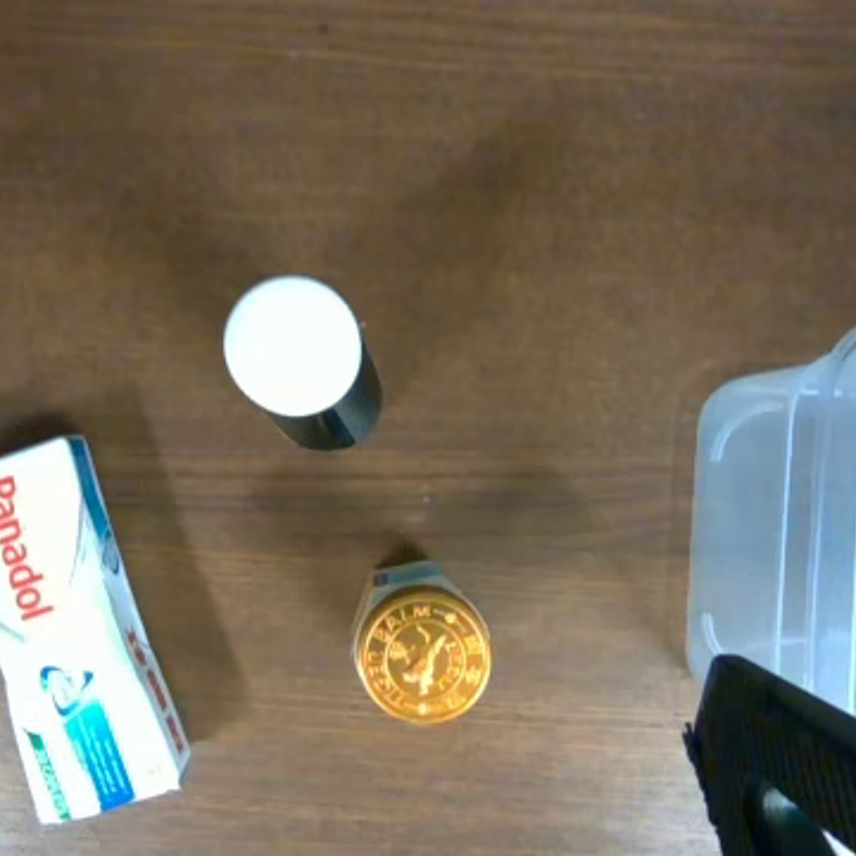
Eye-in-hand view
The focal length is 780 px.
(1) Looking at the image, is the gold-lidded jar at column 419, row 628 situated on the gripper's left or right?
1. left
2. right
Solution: 2.
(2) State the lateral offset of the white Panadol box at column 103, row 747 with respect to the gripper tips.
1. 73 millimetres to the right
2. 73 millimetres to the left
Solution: 2.
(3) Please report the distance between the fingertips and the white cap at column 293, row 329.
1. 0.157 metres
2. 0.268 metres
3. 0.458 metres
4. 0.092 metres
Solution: 4.
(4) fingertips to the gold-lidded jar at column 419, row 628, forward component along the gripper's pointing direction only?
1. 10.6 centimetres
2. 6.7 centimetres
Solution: 1.
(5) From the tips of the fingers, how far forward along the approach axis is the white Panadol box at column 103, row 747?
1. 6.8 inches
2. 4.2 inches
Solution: 2.
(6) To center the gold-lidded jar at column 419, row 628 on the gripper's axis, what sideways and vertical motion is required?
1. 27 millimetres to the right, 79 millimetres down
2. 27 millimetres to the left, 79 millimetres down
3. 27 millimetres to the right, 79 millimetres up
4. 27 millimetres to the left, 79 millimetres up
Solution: 1.
